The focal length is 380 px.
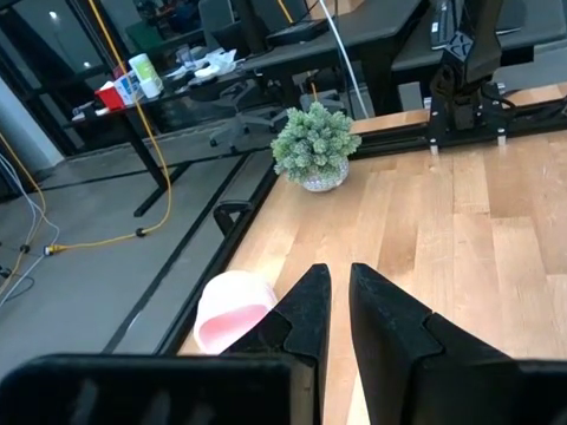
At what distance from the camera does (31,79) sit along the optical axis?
476.4 cm

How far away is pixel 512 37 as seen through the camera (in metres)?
0.77

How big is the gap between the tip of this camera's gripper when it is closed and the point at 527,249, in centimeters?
41.8

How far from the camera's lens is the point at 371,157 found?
0.72 m

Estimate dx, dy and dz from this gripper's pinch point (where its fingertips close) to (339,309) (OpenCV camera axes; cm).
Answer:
(5.2, 9.9, 35.3)

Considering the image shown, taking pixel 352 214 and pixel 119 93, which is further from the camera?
pixel 119 93

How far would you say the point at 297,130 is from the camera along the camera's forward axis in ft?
2.04

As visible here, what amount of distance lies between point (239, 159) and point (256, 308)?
9.293 feet

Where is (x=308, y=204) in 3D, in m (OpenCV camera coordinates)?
(0.045, -0.013, 0.672)

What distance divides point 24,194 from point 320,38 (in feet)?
14.19

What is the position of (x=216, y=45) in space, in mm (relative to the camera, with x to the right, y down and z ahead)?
(-436, -1098, 2543)

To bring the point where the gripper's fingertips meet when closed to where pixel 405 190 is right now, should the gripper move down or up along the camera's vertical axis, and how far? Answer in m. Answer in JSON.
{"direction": "up", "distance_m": 0.055}

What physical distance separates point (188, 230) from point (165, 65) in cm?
115.4

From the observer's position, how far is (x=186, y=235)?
253.2 centimetres

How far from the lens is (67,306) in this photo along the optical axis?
2.39 meters

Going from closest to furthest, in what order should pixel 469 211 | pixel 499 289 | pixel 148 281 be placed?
1. pixel 499 289
2. pixel 469 211
3. pixel 148 281

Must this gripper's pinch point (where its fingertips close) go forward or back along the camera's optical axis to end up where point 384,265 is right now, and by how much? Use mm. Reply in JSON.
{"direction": "forward", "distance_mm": 384}

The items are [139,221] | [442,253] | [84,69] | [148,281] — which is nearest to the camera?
[442,253]

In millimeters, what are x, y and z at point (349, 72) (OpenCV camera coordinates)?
(168, -358, 971)

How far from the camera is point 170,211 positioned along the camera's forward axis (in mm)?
2927

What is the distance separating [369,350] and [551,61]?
3455 mm

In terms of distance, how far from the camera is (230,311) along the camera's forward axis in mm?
459

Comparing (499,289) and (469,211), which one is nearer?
(499,289)

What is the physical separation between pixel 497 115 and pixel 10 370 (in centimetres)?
255.0

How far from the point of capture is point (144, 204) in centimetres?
313.9

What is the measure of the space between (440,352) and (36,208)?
15.803 ft

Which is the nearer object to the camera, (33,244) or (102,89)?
(102,89)
